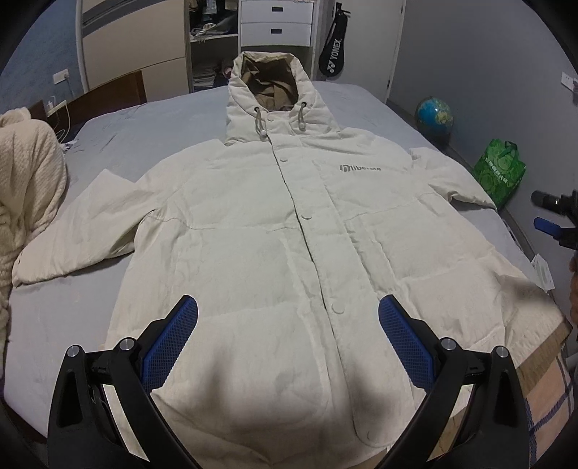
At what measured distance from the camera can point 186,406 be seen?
0.127 m

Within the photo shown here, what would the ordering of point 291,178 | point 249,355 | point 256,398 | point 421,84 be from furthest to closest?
point 421,84 > point 291,178 > point 249,355 > point 256,398

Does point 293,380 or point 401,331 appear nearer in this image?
point 401,331

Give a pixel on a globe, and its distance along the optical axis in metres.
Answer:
[433,115], 1.096 metres

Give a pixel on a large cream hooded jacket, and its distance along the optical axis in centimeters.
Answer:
[274, 224], 29.4 centimeters

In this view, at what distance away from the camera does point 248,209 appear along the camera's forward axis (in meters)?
0.310

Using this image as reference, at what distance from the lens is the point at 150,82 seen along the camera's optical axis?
1046 mm

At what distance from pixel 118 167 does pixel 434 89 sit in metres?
2.169

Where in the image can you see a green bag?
[500,173]

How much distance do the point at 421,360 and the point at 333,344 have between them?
0.132 metres

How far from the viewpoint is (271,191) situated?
339 mm

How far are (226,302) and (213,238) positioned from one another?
0.309 feet

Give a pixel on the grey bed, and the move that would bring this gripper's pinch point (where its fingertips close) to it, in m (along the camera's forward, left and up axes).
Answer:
(151,119), offset (0.497, 0.514, 0.464)

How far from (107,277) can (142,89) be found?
1118 mm

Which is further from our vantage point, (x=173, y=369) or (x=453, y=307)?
(x=453, y=307)

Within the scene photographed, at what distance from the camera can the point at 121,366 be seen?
0.158 ft

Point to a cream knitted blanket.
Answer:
(25, 188)

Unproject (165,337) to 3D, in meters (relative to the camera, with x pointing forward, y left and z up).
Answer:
(0.073, 0.050, -0.041)

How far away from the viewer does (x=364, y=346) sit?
0.585 feet

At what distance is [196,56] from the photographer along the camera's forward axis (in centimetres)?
119.4

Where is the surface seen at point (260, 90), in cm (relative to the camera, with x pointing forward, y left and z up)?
(52.3, 8.3, 40.3)

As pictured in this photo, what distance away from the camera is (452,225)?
28.4 centimetres
